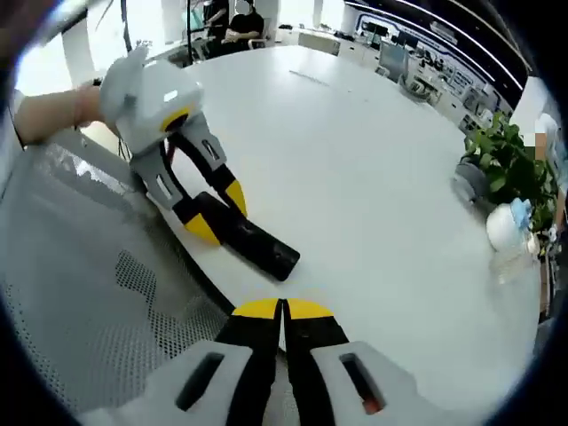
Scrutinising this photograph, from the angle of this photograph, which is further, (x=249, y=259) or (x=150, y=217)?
(x=150, y=217)

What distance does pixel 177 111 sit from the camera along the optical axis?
0.10m

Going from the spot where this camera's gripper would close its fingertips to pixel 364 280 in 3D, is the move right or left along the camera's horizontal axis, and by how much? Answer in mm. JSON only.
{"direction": "right", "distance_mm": 88}

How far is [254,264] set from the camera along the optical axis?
0.21m

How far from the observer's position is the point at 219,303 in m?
0.18

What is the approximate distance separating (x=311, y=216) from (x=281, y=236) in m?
0.05

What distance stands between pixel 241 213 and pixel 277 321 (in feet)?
0.51

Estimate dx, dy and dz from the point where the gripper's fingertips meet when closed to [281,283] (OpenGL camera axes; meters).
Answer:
(-0.012, -0.023, -0.070)

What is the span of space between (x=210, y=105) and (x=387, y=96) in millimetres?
622

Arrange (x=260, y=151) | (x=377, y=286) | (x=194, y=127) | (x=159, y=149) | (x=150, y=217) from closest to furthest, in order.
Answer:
(x=159, y=149) < (x=194, y=127) < (x=377, y=286) < (x=150, y=217) < (x=260, y=151)

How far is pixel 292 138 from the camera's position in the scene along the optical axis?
0.32m

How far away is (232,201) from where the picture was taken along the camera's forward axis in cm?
20.9

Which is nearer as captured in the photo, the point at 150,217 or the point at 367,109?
the point at 150,217

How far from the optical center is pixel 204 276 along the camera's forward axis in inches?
7.84

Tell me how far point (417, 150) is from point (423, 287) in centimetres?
33.5

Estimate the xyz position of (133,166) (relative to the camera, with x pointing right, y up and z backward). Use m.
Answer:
(-0.140, 0.044, -0.131)

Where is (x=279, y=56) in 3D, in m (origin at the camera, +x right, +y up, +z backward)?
(-0.017, 0.771, -0.680)

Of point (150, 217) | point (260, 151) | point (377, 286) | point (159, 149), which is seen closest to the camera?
point (159, 149)

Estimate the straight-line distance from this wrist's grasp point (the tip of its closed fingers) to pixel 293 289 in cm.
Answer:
7.3

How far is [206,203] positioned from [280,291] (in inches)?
5.45

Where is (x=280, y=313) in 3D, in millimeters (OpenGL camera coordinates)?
(-1, -57, -95)

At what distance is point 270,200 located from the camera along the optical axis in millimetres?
252

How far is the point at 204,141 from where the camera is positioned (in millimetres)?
177

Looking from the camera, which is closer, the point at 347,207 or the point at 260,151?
the point at 347,207

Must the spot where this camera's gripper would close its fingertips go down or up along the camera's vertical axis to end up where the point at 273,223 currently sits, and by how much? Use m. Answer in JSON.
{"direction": "up", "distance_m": 0.043}

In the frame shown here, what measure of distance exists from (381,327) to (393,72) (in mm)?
2288

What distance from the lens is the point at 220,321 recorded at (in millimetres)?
170
